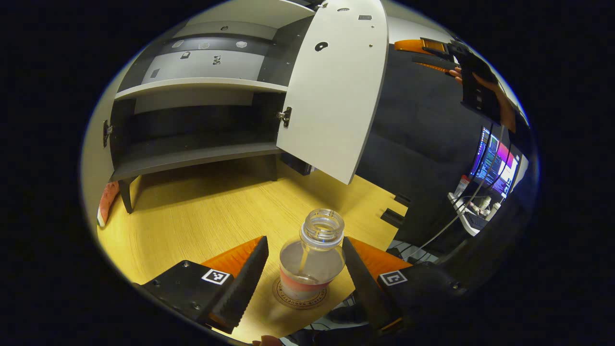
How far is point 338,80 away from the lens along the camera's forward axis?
9.34 inches

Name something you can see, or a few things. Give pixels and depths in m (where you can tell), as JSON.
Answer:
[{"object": "round coaster", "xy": [297, 303]}, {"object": "table", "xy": [191, 226], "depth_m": 0.234}, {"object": "cabinet", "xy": [191, 158], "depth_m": 0.246}, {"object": "lit monitor", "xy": [495, 164]}]

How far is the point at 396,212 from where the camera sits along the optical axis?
15.24 inches

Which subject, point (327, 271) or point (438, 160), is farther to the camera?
point (438, 160)

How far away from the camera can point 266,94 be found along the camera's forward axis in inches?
16.42

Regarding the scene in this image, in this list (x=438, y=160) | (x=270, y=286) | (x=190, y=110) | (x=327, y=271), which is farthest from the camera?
(x=438, y=160)

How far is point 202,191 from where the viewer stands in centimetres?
33.9

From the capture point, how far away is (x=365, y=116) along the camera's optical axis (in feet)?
0.73

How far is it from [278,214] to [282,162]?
0.30m

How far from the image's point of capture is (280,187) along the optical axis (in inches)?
17.30

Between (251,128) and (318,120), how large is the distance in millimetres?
330

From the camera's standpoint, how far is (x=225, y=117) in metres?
0.46

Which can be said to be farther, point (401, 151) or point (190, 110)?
point (401, 151)

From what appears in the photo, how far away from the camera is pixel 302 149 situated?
0.33 m

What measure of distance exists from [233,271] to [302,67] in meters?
0.43

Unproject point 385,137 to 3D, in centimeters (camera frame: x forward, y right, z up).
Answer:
(85.1, 49.2, 27.3)

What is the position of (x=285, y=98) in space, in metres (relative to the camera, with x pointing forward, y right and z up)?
(0.348, -0.054, 0.225)

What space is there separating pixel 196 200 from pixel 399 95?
112.1cm
